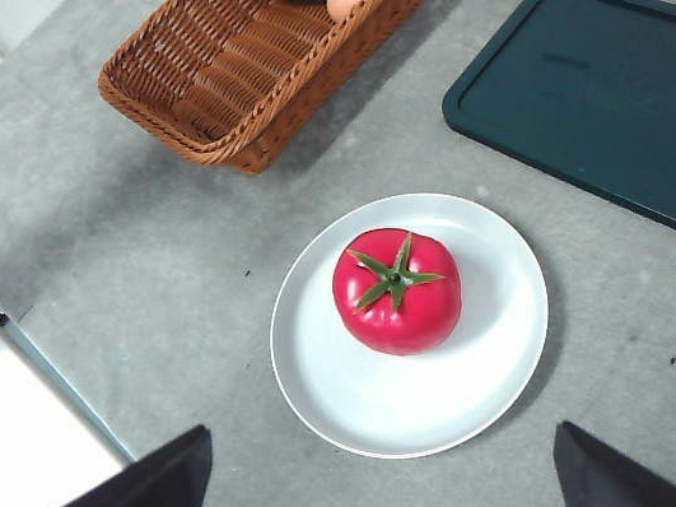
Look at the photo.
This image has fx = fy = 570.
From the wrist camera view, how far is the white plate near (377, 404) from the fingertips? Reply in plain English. The white plate is located 249 millimetres from the end effector's fingertips.
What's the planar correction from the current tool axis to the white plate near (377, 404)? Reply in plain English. In the gripper's own frame, pointing the fingers straight at the white plate near (377, 404) calls for a shift of 4 millimetres left and 122 millimetres down.
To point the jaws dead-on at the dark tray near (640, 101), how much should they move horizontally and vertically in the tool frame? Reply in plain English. Lining up the fingers on the dark tray means moving them 180 millimetres right and 58 millimetres up.
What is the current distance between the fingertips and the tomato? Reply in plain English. The tomato lies roughly 213 millimetres from the fingertips.
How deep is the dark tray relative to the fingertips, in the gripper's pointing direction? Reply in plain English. In the gripper's forward direction, the gap from the tips to the dark tray measures 323 millimetres.
